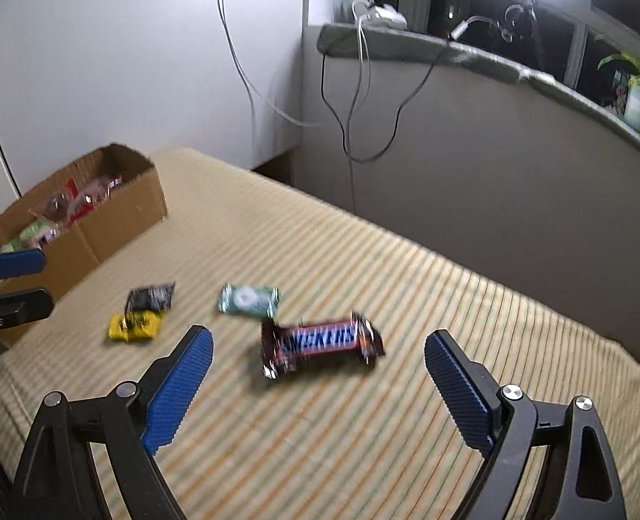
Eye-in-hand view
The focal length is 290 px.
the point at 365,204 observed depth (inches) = 27.3
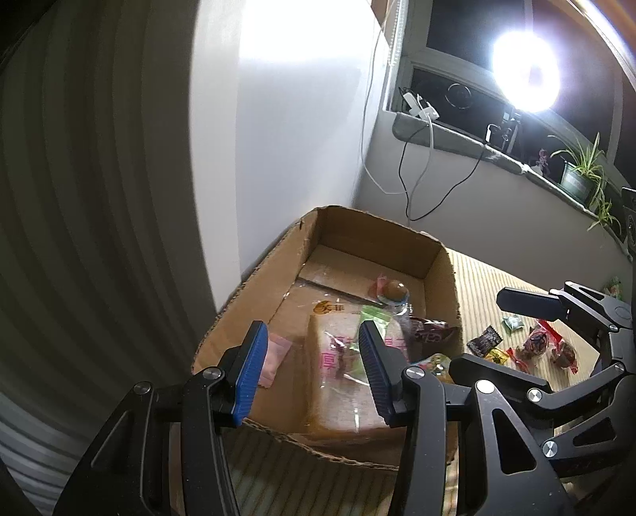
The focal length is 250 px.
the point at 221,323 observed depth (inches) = 5.9
